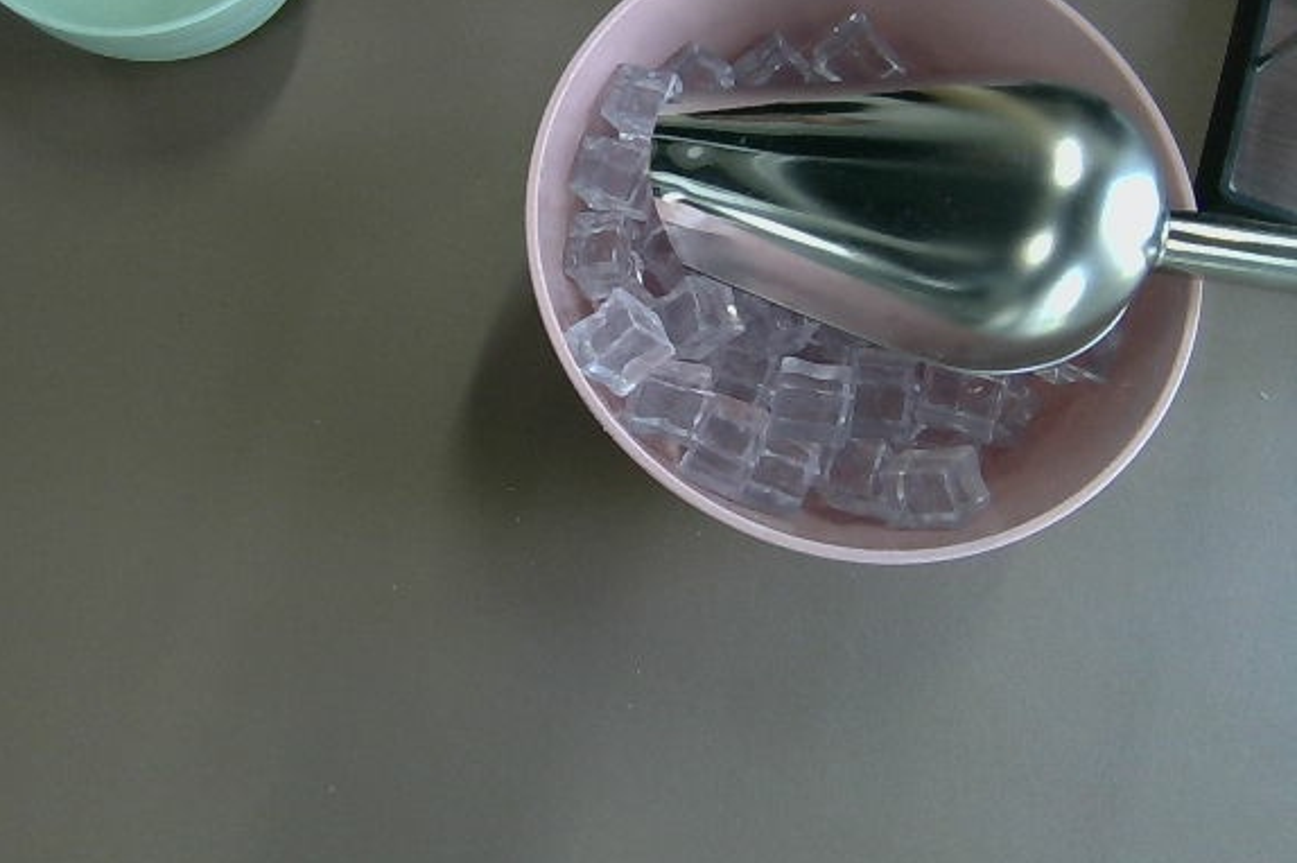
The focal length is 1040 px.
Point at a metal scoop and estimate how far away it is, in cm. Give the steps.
Pixel: (968, 224)
Endpoints: (973, 86), (973, 369)
Span in pixels = 369 - 86 = 283 px
True span: about 8.2 cm
Depth = focal length * true span / span in pixels = 1040 * 8.2 / 283 = 30.1 cm
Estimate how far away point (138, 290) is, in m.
0.391
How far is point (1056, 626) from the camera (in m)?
0.372
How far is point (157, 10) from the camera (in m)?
0.411
